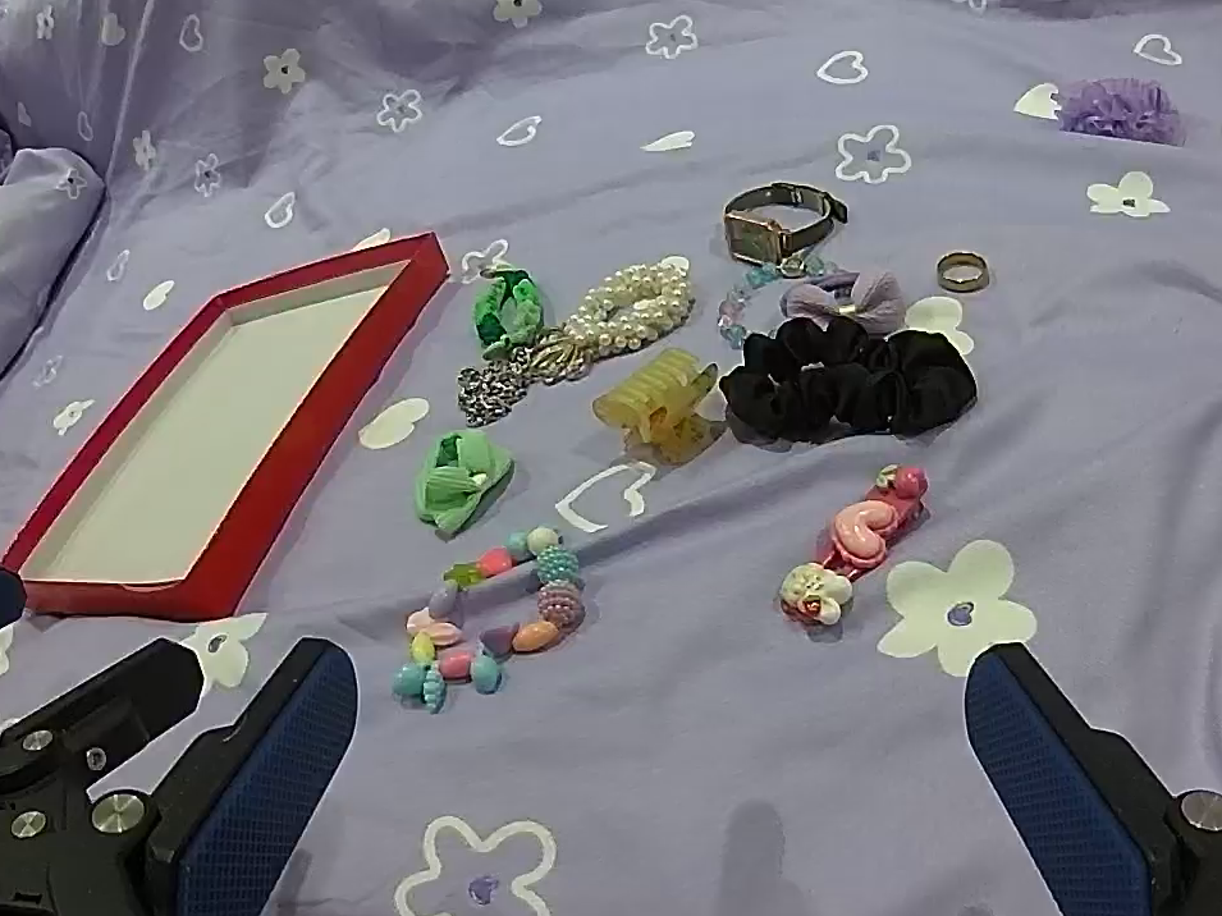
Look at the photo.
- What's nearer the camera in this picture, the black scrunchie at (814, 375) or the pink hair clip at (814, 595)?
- the pink hair clip
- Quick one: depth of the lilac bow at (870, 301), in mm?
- 310mm
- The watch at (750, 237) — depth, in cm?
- 38cm
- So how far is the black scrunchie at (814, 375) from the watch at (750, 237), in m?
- 0.13m
